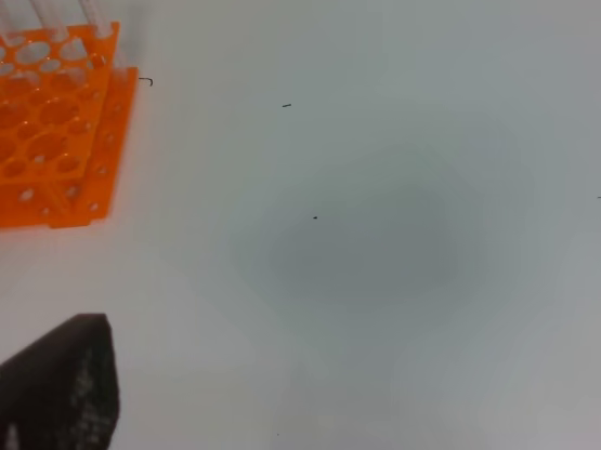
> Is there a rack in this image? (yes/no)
yes
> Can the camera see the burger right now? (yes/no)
no
